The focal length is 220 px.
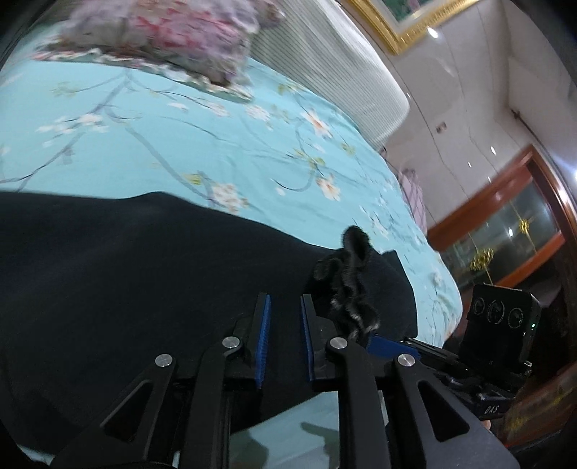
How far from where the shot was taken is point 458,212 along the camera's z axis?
146.4 centimetres

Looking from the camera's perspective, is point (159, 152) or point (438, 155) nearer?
point (159, 152)

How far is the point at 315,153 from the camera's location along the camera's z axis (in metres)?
0.390

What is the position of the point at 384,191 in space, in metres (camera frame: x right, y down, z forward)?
(0.289, -0.145, 0.580)

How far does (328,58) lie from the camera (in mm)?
449

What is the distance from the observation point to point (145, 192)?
0.151 meters

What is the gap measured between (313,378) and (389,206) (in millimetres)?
549

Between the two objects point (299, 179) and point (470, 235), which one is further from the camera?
point (470, 235)

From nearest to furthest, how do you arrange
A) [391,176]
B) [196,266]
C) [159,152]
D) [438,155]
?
[196,266], [159,152], [391,176], [438,155]

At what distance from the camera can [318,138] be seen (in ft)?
1.509

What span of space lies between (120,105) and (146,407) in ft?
0.893

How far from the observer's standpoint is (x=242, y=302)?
0.451ft

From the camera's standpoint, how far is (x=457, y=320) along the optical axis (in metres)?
0.465

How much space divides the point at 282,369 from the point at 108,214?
0.501 ft

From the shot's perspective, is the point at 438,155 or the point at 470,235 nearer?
the point at 438,155

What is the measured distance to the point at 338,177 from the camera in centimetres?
39.8

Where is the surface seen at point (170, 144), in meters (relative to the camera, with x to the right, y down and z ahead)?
(-0.117, -0.099, 0.191)

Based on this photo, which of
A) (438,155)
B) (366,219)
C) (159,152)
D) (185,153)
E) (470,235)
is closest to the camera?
(159,152)

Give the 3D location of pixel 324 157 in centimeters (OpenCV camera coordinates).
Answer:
(7.9, -16.5, 40.6)

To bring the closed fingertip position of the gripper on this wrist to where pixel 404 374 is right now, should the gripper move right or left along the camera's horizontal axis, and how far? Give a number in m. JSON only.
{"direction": "right", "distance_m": 0.040}

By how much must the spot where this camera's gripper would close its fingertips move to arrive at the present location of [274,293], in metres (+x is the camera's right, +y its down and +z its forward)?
(-0.007, 0.002, 0.025)

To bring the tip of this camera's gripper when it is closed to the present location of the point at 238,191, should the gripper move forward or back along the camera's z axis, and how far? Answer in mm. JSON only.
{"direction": "forward", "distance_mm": 98}

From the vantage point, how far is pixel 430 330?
1.063 feet

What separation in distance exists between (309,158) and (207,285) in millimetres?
301

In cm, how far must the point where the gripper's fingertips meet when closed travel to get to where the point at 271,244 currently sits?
5.2

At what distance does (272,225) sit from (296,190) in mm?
85

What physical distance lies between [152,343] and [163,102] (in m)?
0.273
